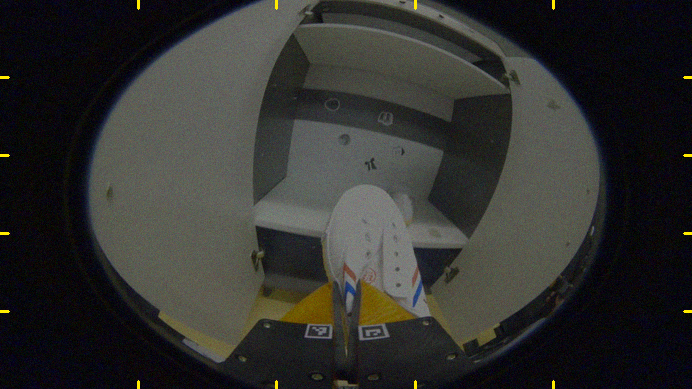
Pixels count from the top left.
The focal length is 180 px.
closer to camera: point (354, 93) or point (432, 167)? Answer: Between point (354, 93) and point (432, 167), the one more in the foreground is point (354, 93).
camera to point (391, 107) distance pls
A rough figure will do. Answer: Measured from the camera, point (391, 107) is 423 millimeters away.
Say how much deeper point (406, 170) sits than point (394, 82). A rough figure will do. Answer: Relative to the camera, point (406, 170) is deeper than point (394, 82) by 132 millimeters.
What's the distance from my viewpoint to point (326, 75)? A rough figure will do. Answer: The picture puts point (326, 75) at a depth of 368 millimeters.
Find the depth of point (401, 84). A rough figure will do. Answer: The estimated depth of point (401, 84) from the camera is 387 millimeters.
